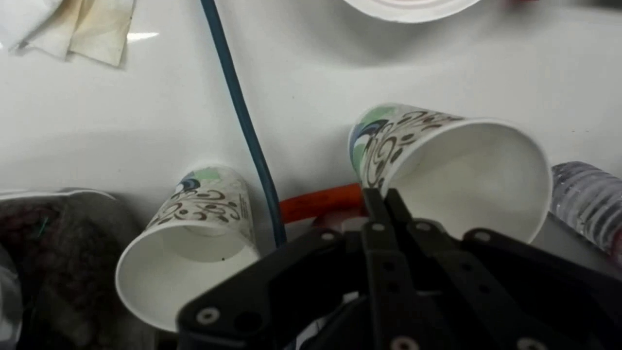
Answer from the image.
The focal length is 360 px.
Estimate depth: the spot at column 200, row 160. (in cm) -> Around 30.5 centimetres.
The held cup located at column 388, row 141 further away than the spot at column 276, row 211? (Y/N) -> N
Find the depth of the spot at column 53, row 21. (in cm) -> Maybe 24.0 centimetres.
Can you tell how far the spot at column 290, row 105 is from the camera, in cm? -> About 29.5 centimetres from the camera.
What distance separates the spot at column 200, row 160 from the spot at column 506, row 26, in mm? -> Straight line: 277 millimetres.
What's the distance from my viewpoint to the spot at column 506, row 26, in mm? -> 291 millimetres from the camera.
